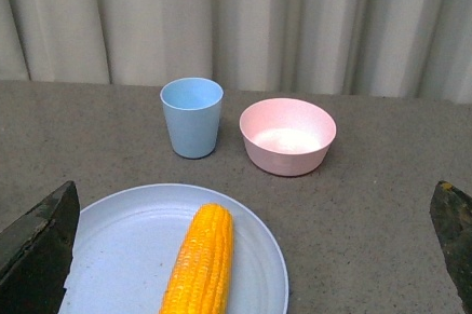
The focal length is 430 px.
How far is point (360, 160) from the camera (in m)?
0.543
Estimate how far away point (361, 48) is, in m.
0.689
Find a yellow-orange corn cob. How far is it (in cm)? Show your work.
Pixel: (192, 311)
Opposite edges: (171, 274), (229, 284)
Apparent size = √((229 - 171)² + (284 - 274)²) = 59 px
Real size ≈ 4.7 cm
Distance from the camera = focal length · real size / apparent size = 430 · 4.7 / 59 = 34.3 cm
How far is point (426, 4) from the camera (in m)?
0.614
